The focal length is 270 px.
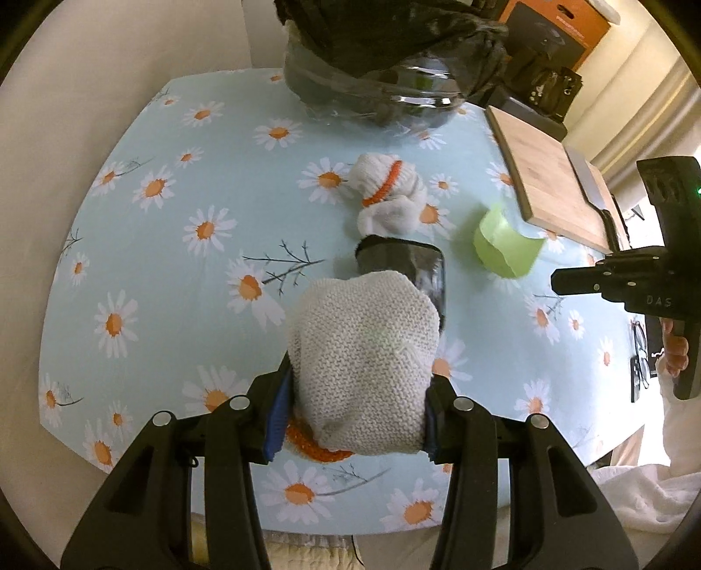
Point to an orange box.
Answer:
(565, 26)

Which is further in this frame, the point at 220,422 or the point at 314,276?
the point at 314,276

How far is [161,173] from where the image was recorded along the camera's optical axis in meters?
0.238

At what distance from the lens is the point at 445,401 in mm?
78

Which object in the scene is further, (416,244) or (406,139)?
(406,139)

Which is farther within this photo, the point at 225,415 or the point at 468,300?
the point at 468,300

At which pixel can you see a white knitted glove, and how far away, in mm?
[363,359], 85 mm

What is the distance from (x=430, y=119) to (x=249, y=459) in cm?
33.1

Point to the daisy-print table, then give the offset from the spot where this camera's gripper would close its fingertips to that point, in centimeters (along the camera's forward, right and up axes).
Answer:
[175,272], offset (7.7, -15.8, 4.7)

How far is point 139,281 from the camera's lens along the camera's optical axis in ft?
0.652

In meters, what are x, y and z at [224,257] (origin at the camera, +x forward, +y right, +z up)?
(0.219, -0.110, 0.025)

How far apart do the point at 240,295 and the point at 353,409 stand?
163 millimetres

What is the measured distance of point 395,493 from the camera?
0.175m

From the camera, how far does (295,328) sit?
0.104m

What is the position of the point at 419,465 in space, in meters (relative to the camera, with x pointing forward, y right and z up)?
(0.185, 0.059, -0.151)

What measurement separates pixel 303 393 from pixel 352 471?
0.142 m

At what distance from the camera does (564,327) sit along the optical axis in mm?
250

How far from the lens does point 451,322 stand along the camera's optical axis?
230mm

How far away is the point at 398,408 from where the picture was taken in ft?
0.249

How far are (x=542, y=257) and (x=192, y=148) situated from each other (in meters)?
0.452
